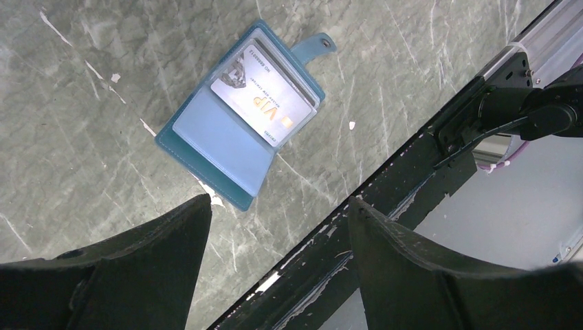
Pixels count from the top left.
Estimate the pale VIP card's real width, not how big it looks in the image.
Somewhere near 5.4 centimeters.
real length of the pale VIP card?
It's about 8.4 centimeters long.
